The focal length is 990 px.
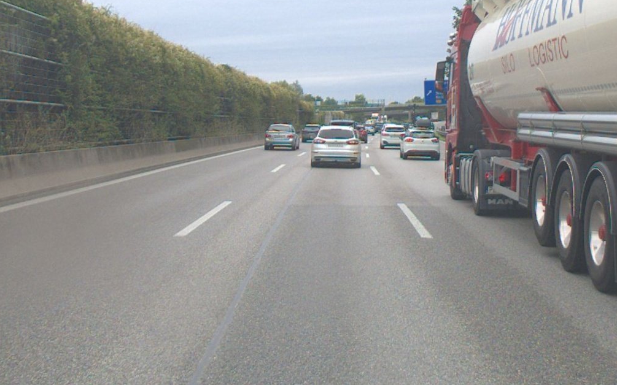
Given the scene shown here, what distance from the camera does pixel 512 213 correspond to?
15.8 metres

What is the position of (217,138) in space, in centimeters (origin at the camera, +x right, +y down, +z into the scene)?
(-466, -266, 5074)

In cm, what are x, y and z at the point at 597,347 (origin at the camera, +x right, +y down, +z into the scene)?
(205, 105, 704)

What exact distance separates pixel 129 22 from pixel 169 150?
5.14 metres

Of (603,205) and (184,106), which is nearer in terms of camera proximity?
(603,205)

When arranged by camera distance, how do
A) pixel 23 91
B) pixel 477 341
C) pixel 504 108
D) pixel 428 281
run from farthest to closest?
pixel 23 91 > pixel 504 108 > pixel 428 281 > pixel 477 341

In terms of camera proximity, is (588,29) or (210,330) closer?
(210,330)

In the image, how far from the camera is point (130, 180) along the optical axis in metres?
26.3

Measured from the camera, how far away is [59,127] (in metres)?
23.0

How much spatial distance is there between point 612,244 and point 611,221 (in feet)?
0.73

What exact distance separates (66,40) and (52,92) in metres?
1.46

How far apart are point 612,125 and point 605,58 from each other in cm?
67

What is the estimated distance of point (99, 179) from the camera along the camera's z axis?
2607 cm

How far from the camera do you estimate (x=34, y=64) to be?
23.8 m

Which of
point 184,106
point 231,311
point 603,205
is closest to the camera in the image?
point 231,311

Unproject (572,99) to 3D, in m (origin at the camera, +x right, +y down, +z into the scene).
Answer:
(2.98, -1.00, 11.04)

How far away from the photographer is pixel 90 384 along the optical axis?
5.94 metres

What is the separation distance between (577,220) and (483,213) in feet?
23.7

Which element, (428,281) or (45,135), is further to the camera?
(45,135)

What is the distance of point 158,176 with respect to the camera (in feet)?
92.0

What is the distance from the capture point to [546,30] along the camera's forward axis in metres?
11.6

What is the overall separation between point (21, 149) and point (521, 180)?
10954mm

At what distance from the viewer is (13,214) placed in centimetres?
1642
